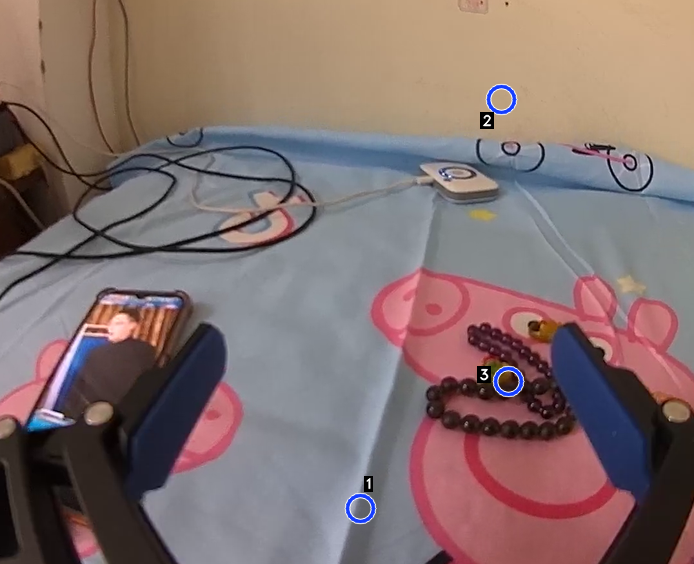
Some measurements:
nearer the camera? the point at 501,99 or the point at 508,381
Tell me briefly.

Looks like the point at 508,381.

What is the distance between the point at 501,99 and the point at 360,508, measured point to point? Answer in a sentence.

I get 43.7 centimetres.

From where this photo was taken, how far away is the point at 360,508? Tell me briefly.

14.5 centimetres, roughly.

